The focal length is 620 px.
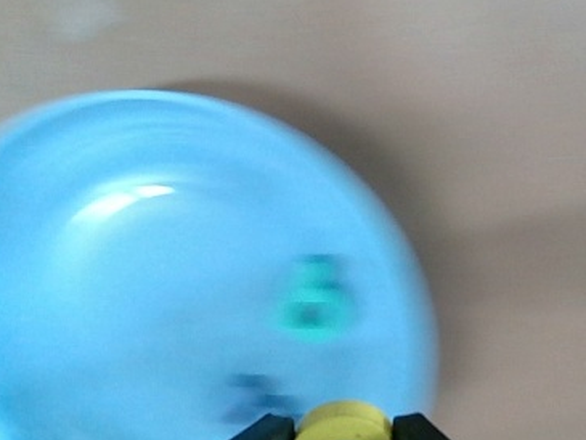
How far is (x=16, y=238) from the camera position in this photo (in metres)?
0.264

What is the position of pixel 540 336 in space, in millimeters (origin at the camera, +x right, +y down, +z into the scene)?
(99, 47, 240)

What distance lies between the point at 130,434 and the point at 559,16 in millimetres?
243

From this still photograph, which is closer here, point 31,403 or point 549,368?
point 549,368

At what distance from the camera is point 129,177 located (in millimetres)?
251

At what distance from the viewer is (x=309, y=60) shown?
0.228m

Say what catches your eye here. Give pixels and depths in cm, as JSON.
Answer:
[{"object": "blue plate", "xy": [109, 288], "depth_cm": 26.7}]

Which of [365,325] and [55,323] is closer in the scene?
[365,325]

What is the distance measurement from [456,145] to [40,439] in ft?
0.705

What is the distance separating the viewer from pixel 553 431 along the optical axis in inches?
9.84

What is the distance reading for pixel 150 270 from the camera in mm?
261

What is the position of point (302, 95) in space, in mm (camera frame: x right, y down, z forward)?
(4, -46, 232)

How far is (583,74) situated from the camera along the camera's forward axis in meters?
0.209

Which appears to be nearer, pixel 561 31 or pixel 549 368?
pixel 561 31

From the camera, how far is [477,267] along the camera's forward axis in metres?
0.237

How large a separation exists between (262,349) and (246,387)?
1.9 centimetres

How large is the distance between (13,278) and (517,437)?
8.56 inches

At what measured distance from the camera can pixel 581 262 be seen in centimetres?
22.8
